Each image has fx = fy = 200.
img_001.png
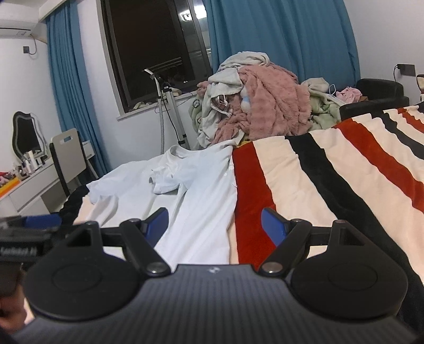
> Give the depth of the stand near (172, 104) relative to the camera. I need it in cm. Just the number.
136
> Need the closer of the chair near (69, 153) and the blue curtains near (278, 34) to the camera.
chair
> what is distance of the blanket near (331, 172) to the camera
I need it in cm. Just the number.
43
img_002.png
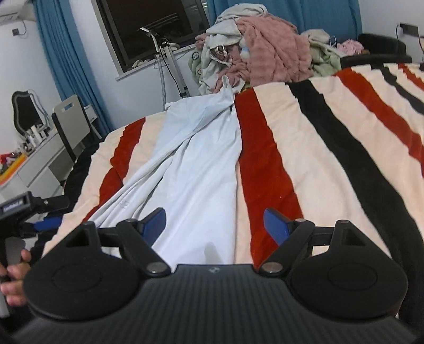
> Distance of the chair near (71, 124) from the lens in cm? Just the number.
115
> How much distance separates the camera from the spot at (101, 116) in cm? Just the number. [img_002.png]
170
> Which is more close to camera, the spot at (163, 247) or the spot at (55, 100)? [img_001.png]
spot at (163, 247)
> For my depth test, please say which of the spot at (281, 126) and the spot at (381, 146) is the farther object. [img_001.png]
spot at (281, 126)
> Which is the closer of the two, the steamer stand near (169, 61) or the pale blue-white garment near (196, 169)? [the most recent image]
pale blue-white garment
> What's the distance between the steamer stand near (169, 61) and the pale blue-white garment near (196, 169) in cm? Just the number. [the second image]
118
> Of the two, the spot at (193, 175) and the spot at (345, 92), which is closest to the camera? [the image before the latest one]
spot at (193, 175)
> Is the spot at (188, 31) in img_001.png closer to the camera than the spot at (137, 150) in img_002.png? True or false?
false
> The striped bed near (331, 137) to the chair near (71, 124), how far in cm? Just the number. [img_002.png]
153
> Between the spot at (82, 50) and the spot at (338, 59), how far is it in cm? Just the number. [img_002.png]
216
